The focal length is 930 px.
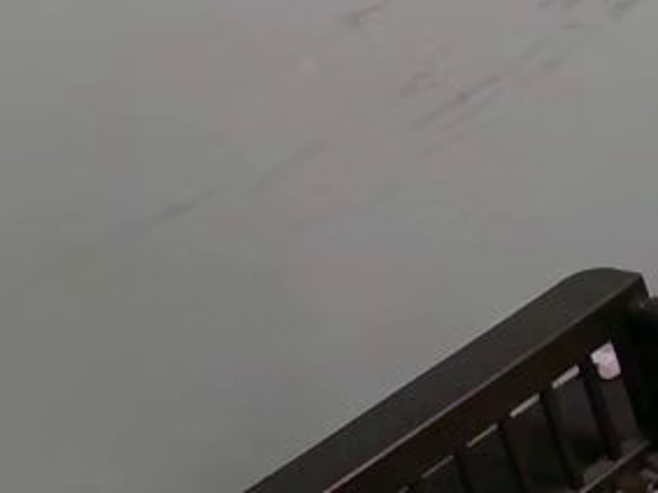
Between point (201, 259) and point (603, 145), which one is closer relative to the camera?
point (201, 259)

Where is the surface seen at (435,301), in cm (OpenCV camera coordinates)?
(6.0, 3.1, 54.3)

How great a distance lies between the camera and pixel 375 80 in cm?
47.9

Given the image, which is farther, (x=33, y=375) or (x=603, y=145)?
(x=603, y=145)

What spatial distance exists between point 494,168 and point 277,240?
137 millimetres

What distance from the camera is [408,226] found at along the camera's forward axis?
0.518m

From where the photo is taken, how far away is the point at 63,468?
0.462m

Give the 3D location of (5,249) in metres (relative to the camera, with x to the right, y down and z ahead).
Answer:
(-0.150, 0.002, 0.415)

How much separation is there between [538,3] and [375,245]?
0.524 ft

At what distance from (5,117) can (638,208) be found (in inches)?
15.49

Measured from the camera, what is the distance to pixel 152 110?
42.5 cm

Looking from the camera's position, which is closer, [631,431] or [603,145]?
[631,431]

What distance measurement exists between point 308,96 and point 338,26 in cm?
3.7

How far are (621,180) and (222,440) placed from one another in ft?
0.953

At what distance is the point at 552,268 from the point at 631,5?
16.0 centimetres

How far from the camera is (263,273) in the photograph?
0.482 m

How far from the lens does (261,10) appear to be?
0.435m

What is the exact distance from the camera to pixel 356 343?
52.3 cm

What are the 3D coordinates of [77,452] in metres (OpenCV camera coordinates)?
(-0.128, 0.105, 0.463)

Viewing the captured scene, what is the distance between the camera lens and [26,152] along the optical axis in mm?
406

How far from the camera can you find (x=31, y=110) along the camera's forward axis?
1.312 ft
